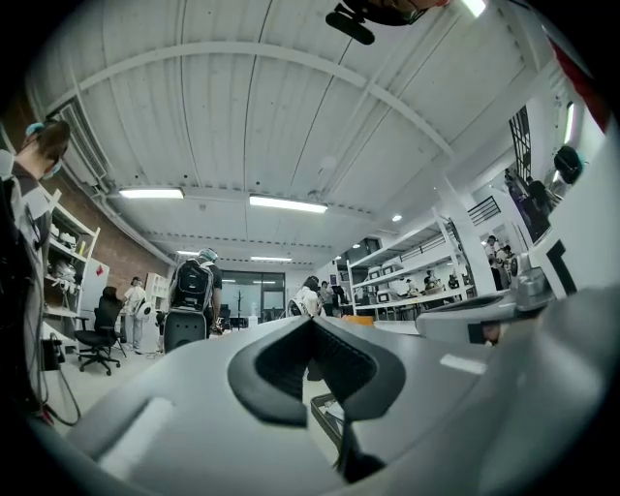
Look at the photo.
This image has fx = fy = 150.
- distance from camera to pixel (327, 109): 1.23m.
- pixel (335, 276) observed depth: 6.37m.
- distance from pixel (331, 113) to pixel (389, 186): 1.67m.
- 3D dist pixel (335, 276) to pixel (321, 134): 5.70m.
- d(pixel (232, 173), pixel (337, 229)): 2.63m.
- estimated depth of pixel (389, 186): 2.34m.
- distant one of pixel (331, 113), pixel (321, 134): Pixel (321, 134).
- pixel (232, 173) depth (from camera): 1.89m.
